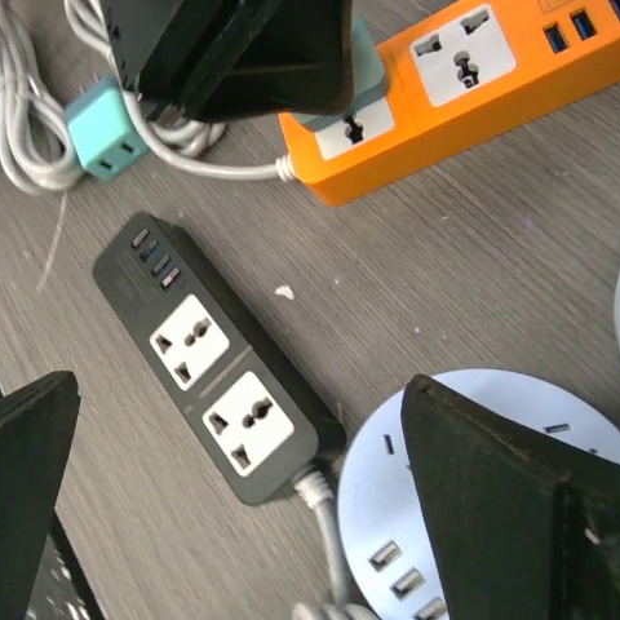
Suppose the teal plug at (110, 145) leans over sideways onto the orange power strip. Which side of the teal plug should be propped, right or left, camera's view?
Right

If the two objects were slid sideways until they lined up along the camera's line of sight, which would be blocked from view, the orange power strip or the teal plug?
The teal plug

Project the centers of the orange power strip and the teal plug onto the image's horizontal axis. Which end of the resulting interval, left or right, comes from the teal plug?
Left

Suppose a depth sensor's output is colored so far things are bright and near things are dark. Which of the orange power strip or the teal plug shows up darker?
The orange power strip

